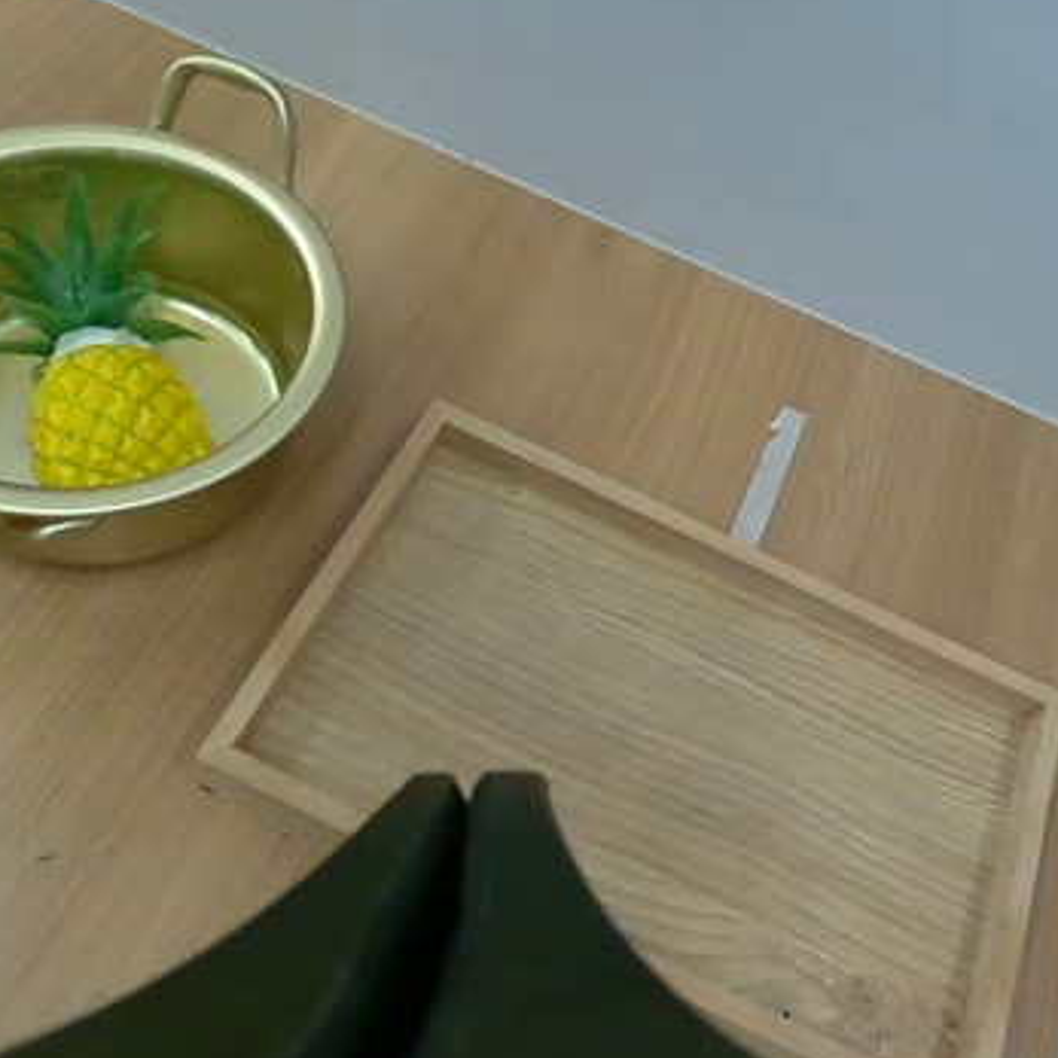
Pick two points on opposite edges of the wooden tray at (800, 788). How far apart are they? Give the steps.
Actual span: about 26.0 cm
Edges: (314, 579), (1023, 934)
Span in pixels = sqrt((1023 - 314)^2 + (934 - 579)^2) = 793 px
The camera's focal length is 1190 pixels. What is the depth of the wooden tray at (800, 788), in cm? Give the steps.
Distance from the camera = focal length * actual span / span in pixels = 1190 * 26.0 / 793 = 39.0 cm
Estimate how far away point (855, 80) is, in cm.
44.1
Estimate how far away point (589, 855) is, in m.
0.381
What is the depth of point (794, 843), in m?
0.397
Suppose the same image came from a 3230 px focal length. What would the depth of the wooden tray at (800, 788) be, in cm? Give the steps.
Distance from the camera = focal length * actual span / span in pixels = 3230 * 26.0 / 793 = 105.9 cm
